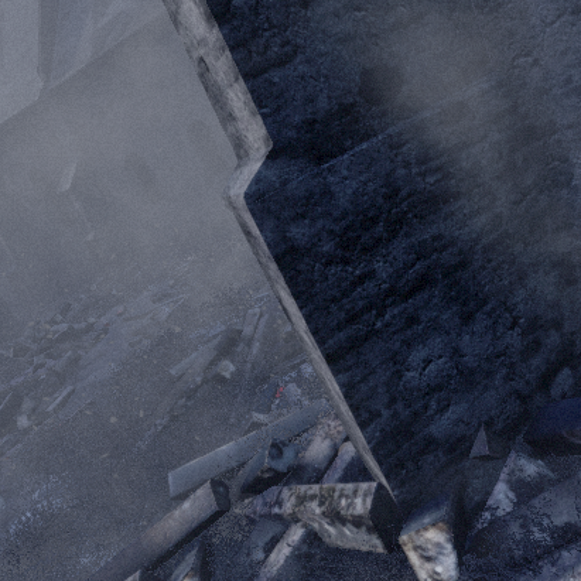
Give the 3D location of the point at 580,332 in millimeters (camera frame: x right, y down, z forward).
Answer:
(1557, 215, 2524)

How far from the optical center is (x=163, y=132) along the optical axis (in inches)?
588

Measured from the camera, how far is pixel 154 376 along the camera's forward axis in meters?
5.98

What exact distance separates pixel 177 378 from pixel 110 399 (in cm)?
127

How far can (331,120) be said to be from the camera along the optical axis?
1.86 meters

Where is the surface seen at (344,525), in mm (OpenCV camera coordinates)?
(266, 1169, 2431)

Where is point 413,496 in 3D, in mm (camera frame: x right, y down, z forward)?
(587, 978, 2313)

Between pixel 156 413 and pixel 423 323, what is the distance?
12.2 feet

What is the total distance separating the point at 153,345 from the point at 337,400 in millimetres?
5169

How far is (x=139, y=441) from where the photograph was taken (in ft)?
15.3

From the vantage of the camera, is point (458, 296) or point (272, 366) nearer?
point (458, 296)

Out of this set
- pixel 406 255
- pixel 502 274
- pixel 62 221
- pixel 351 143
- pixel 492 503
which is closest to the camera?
pixel 351 143

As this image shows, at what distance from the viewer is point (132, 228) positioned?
16986 millimetres

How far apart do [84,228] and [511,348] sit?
52.5ft

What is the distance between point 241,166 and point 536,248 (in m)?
1.54

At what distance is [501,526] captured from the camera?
2.20 m

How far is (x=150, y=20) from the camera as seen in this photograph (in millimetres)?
12789

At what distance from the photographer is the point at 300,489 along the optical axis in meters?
2.81

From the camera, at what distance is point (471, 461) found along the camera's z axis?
239cm

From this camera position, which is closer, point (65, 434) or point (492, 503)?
point (492, 503)

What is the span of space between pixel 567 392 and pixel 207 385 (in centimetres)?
333

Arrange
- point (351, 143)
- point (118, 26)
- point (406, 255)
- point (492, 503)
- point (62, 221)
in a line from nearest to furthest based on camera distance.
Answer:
point (351, 143) → point (406, 255) → point (492, 503) → point (118, 26) → point (62, 221)

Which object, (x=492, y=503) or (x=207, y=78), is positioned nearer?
(x=207, y=78)
